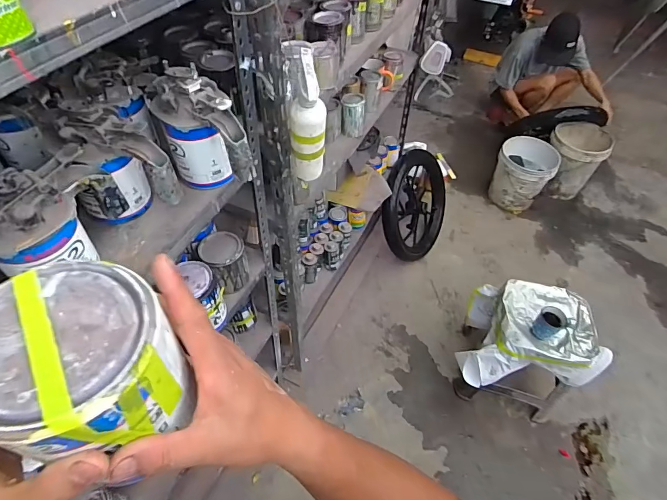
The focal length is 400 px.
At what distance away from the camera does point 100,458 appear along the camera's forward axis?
0.714 feet

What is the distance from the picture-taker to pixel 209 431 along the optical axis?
262mm

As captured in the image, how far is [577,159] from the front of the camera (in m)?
2.107

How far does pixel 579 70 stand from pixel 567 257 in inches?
41.27

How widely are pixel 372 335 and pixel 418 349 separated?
0.683ft

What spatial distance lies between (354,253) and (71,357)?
70.90 inches

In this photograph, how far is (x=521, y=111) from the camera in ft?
8.274

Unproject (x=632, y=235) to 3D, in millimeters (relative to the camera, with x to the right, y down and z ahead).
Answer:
(1705, -82, 2280)

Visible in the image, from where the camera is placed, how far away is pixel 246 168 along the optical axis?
61.9cm

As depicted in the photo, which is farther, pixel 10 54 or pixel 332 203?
pixel 332 203

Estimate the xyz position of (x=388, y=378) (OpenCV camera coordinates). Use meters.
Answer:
(0.230, 0.533, 1.662)

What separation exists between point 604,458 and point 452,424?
0.578m

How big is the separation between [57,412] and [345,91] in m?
1.135

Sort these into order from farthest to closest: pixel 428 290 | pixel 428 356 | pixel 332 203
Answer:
pixel 428 290
pixel 428 356
pixel 332 203

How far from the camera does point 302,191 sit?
98.7 cm

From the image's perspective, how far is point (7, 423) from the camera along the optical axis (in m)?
0.188

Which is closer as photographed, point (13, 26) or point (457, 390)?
point (13, 26)

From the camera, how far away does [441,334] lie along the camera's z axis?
1.810m

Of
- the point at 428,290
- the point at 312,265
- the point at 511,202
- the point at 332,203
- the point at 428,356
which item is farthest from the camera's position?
the point at 511,202

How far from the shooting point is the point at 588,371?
1.306 metres

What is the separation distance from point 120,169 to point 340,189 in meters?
1.041

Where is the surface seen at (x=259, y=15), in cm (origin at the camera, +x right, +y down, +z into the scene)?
(-11.3, -35.6, 60.8)
